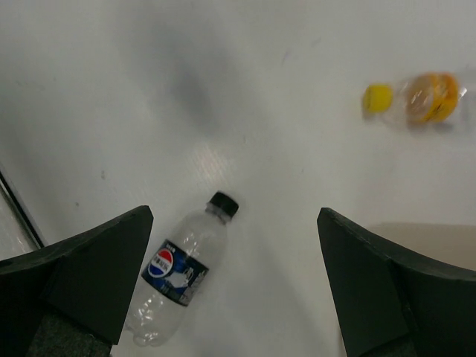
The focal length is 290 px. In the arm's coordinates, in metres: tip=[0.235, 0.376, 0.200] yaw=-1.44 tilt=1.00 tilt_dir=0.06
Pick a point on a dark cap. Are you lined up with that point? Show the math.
Dark cap: at (222, 201)
Going straight down, the gripper lands at: (222, 214)
Gap right in the picture ≈ 0.000 m
Gap up in the picture ≈ 0.013 m
Picture right, in the arm's axes = (cos(yaw), sin(yaw)) = (cos(-1.44), sin(-1.44)) = (0.130, -0.991)
Picture up, in the arm's axes = (-sin(yaw), cos(yaw)) = (0.991, 0.130)
Move = gap right · picture right + gap up · picture up = 0.000 · (0.130, -0.991) + 0.013 · (0.991, 0.130) = (0.013, 0.002) m
New position = tip + move = (0.235, 0.376) + (0.013, 0.002) = (0.248, 0.378) m
Distance to move = √(0.013² + 0.002²) = 0.013 m
Lined up (within 0.02 m)? 0.013 < 0.02, so yes
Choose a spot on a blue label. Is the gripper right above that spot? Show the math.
Blue label: at (172, 271)
Going straight down, the gripper lands at: (222, 214)
Gap right in the picture ≈ -0.044 m
Gap up in the picture ≈ -0.052 m
Picture right, in the arm's axes = (cos(yaw), sin(yaw)) = (cos(-1.44), sin(-1.44)) = (0.130, -0.991)
Picture up, in the arm's axes = (-sin(yaw), cos(yaw)) = (0.991, 0.130)
Move = gap right · picture right + gap up · picture up = -0.044 · (0.130, -0.991) + (-0.052) · (0.991, 0.130) = (-0.057, 0.037) m
New position = tip + move = (0.235, 0.376) + (-0.057, 0.037) = (0.178, 0.413) m
Distance to move = √((-0.057)² + 0.037²) = 0.068 m
Lined up (within 0.02 m)? 0.068 ≥ 0.02, so no
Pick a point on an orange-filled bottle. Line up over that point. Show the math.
Orange-filled bottle: at (425, 98)
Going straight down, the gripper lands at: (222, 214)
Gap right in the picture ≈ 0.224 m
Gap up in the picture ≈ 0.130 m
Picture right, in the arm's axes = (cos(yaw), sin(yaw)) = (cos(-1.44), sin(-1.44)) = (0.130, -0.991)
Picture up, in the arm's axes = (-sin(yaw), cos(yaw)) = (0.991, 0.130)
Move = gap right · picture right + gap up · picture up = 0.224 · (0.130, -0.991) + 0.130 · (0.991, 0.130) = (0.158, -0.205) m
New position = tip + move = (0.235, 0.376) + (0.158, -0.205) = (0.393, 0.171) m
Distance to move = √(0.158² + (-0.205)²) = 0.259 m
Lined up before moving (within 0.02 m)? 0.259 ≥ 0.02, so no
